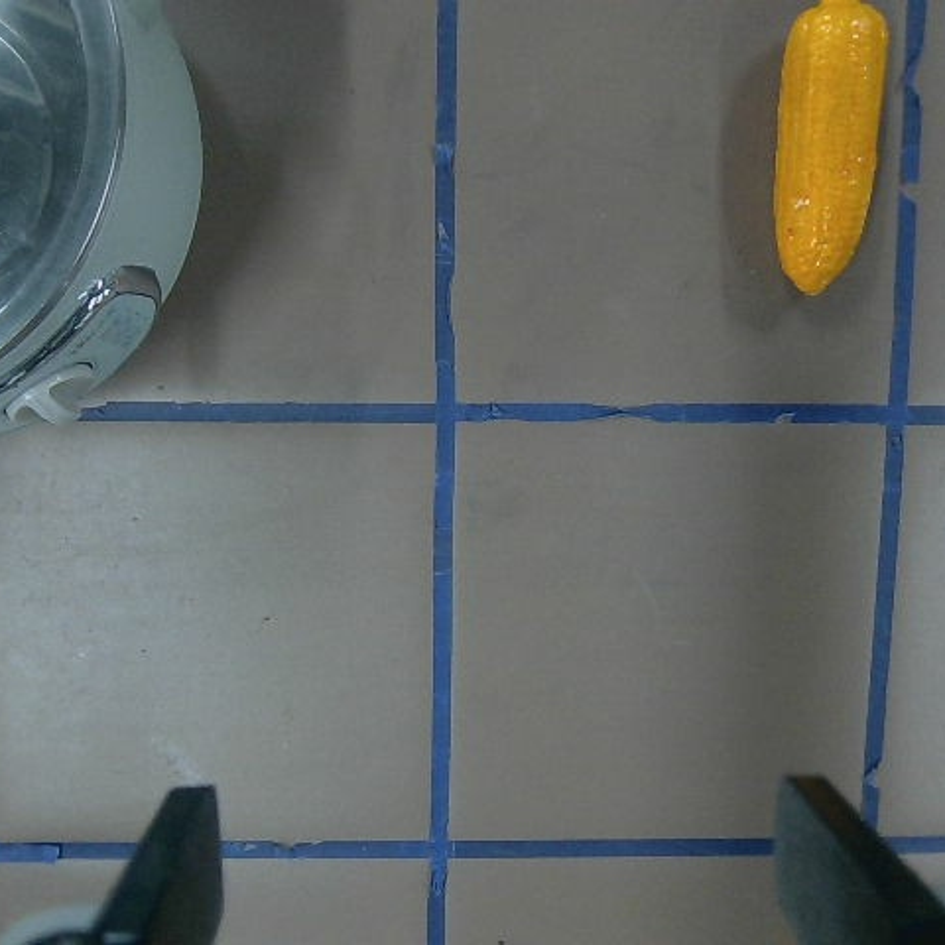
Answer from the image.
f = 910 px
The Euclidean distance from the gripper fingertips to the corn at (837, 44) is 0.406 m.
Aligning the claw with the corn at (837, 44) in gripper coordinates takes 0.179 m right and 0.232 m up.
